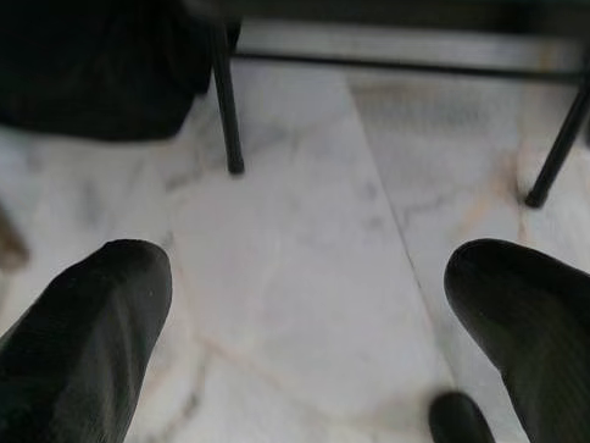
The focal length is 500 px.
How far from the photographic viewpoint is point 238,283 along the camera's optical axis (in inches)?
27.27

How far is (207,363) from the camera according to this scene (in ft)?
2.210

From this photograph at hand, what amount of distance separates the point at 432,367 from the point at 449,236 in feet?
0.582

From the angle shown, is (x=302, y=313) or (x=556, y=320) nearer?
(x=556, y=320)

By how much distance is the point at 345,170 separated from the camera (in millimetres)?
711

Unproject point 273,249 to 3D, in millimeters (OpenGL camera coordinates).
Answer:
(-30, -41, -697)

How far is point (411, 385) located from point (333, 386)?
0.332 ft

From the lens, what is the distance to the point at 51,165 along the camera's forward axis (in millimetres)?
791

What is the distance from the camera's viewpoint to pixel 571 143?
0.588 meters

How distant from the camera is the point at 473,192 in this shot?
68.5 centimetres

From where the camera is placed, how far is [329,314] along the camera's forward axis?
2.196ft

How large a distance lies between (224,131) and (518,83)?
0.425m

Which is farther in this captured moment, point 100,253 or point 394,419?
point 394,419

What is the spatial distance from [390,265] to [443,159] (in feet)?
0.555

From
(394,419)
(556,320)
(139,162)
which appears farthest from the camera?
(139,162)

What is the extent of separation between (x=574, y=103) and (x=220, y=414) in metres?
0.581

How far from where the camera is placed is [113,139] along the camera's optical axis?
0.759m

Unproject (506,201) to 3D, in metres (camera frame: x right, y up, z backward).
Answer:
(0.290, 0.026, -0.678)

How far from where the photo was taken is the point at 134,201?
754mm

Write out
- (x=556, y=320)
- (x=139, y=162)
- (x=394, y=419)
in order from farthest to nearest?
(x=139, y=162) → (x=394, y=419) → (x=556, y=320)

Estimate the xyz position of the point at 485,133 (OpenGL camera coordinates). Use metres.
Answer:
(0.270, 0.123, -0.701)

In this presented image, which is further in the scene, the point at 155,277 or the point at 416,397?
the point at 416,397
